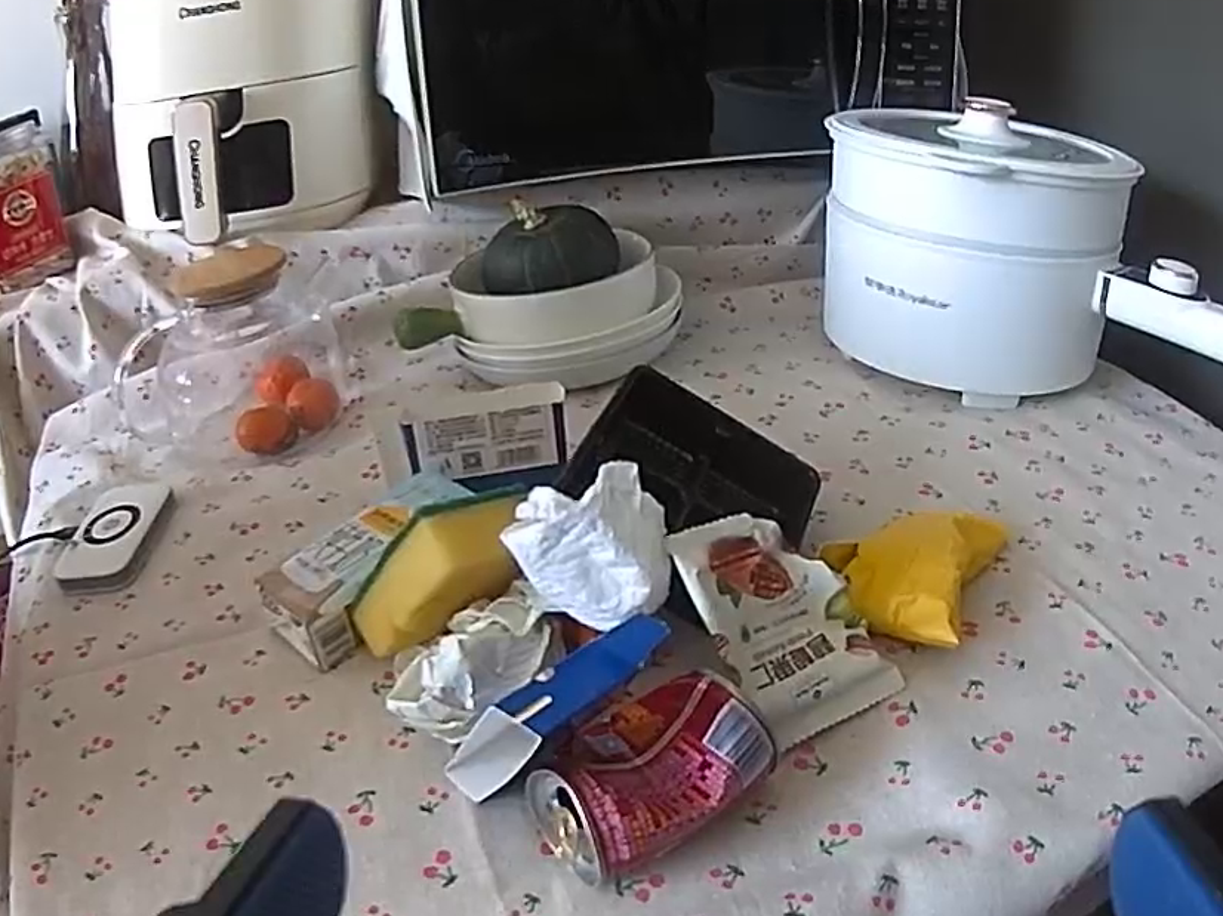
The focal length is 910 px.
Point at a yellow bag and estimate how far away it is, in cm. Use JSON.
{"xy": [921, 571], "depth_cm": 41.8}
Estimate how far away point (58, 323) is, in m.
0.586
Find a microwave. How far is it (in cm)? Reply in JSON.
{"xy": [677, 24], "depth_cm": 61.4}
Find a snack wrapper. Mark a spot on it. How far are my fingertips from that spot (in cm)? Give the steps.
Where the fingertips would meet: at (722, 789), depth: about 13.1 cm
Snack wrapper: at (788, 631), depth: about 38.6 cm
Forward = object depth - fingertip depth = 38.6 - 13.1 = 25.5 cm
Right of the fingertips: about 2.7 cm
Down from the fingertips: about -0.1 cm
Straight-line distance = sqrt(forward^2 + right^2 + down^2) = sqrt(25.5^2 + 2.7^2 + (-0.1)^2) = 25.6 cm
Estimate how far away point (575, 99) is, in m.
0.623
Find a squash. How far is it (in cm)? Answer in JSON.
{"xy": [548, 250], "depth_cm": 59.9}
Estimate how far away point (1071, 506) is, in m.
0.513
